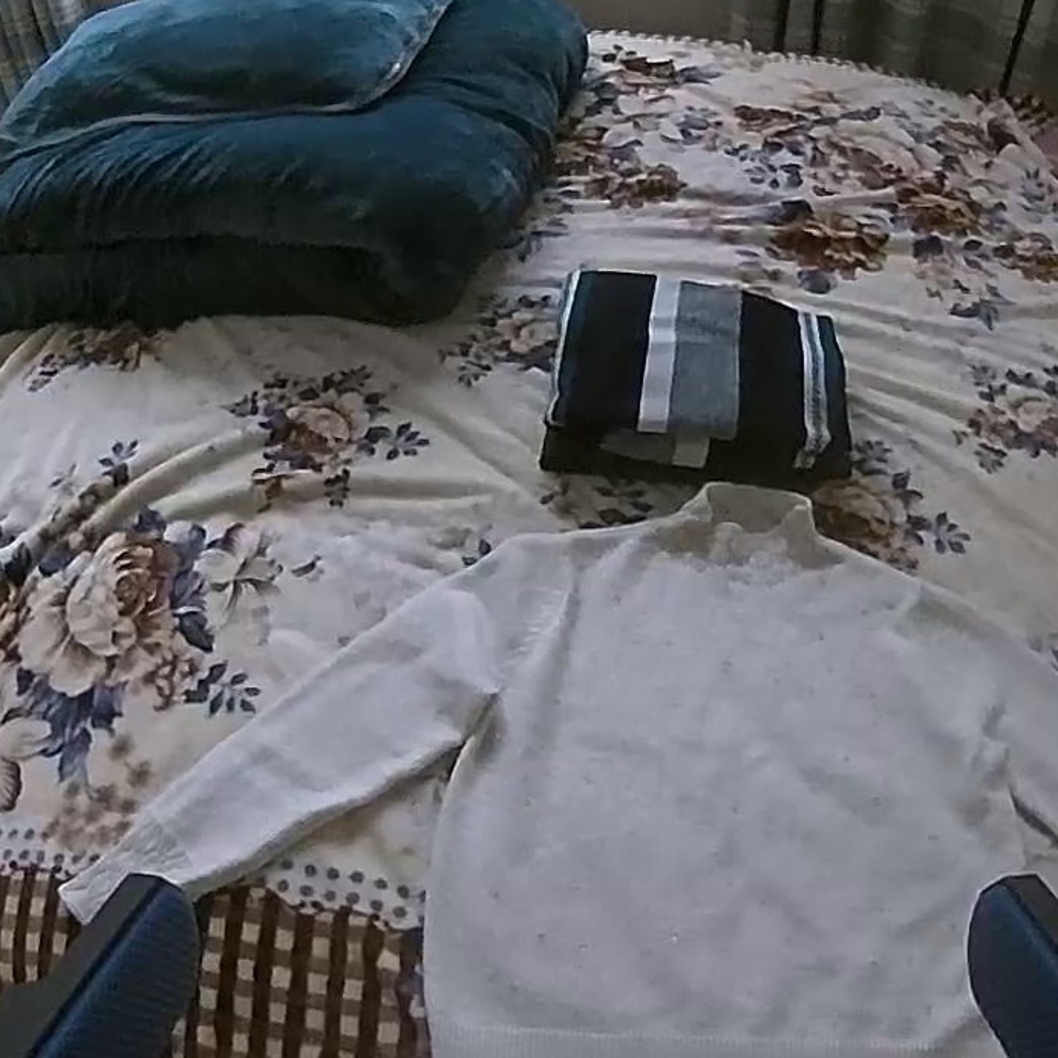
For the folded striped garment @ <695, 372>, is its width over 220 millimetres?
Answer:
yes
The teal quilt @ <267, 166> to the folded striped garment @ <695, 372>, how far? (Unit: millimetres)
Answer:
I get 536 millimetres.
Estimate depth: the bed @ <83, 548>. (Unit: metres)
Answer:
About 0.873 metres from the camera.
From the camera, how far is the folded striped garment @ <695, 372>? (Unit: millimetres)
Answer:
Somewhere near 925 millimetres.
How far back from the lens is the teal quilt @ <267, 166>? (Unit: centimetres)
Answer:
Estimated at 93.8 centimetres.
